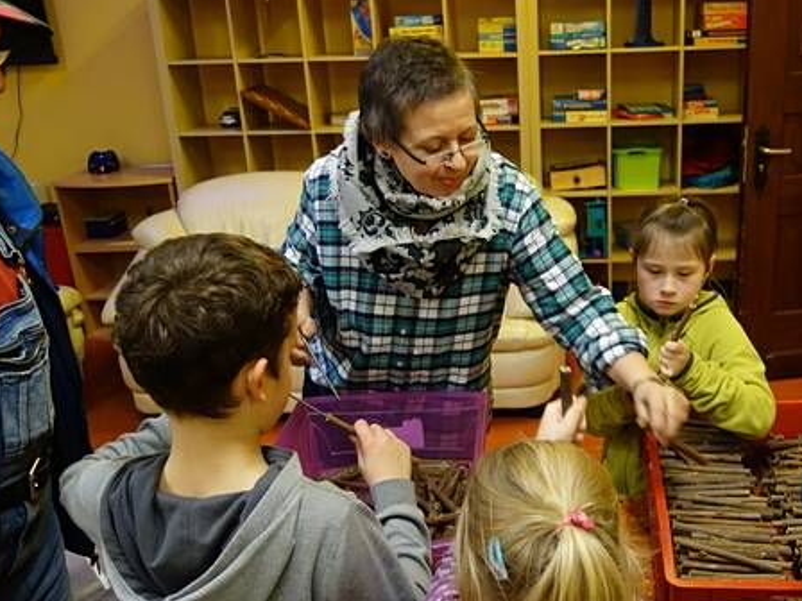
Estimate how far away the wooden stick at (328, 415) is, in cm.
171.9
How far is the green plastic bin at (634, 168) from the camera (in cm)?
503.9
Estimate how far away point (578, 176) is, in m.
5.08
